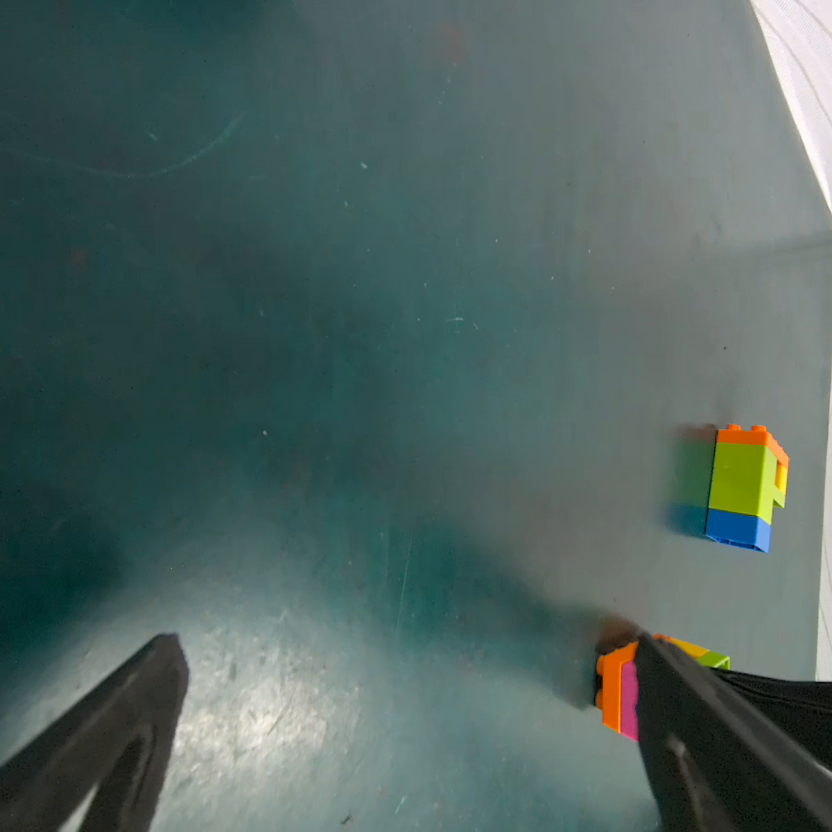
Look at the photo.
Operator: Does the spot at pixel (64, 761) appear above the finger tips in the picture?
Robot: No.
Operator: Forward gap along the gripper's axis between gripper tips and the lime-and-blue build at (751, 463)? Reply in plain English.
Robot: Projected onto the approach axis, the distance from the fingertips to the lime-and-blue build at (751, 463) comes to 0.210 metres.
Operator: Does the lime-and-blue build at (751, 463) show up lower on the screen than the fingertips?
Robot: No.
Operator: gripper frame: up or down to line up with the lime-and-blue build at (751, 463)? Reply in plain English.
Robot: In the gripper frame, the vertical direction toward the lime-and-blue build at (751, 463) is down.
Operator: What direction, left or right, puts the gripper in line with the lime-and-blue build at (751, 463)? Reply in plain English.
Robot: Compared with the jaws, the lime-and-blue build at (751, 463) is off to the right.
